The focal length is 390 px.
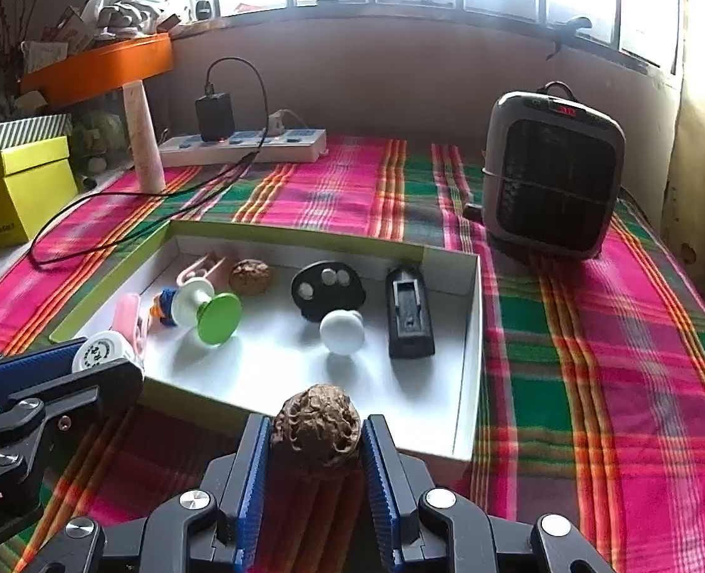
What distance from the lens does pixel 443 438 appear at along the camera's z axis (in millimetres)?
177

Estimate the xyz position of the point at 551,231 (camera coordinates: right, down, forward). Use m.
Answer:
(0.166, -0.048, 0.290)

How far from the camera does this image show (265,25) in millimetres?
538

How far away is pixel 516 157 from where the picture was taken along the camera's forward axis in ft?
0.891

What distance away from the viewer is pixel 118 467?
157 mm

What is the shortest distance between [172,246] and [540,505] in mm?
313

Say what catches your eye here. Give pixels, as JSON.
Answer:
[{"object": "white tray", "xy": [469, 348]}]

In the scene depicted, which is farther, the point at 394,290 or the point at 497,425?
the point at 394,290

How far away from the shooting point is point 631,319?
9.86 inches

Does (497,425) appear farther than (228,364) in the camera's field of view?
No

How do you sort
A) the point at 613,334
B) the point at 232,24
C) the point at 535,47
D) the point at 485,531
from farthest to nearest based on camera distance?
1. the point at 232,24
2. the point at 535,47
3. the point at 613,334
4. the point at 485,531

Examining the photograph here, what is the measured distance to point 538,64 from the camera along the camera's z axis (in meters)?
0.491

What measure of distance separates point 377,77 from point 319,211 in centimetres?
34.6

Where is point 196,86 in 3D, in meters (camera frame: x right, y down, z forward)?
(-0.274, -0.379, 0.607)

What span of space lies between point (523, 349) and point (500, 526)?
17.6 cm

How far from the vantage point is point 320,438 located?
3.90 inches

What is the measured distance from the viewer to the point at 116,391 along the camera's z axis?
0.112 m

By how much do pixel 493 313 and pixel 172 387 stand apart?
0.669 feet
